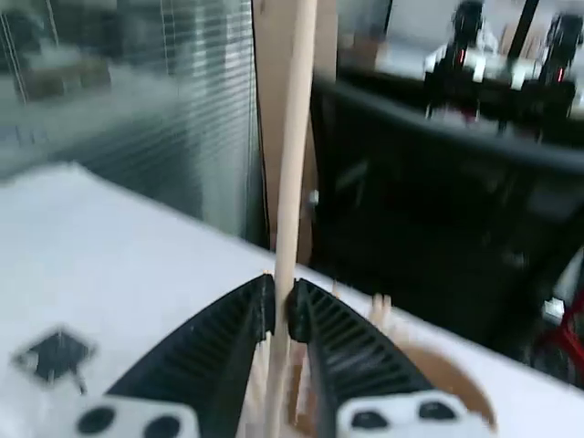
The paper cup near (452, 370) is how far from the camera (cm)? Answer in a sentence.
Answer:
I'd say 22.9 centimetres.
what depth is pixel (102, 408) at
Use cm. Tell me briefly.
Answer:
Close to 7.5 centimetres.
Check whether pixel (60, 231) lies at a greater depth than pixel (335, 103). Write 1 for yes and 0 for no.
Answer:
0
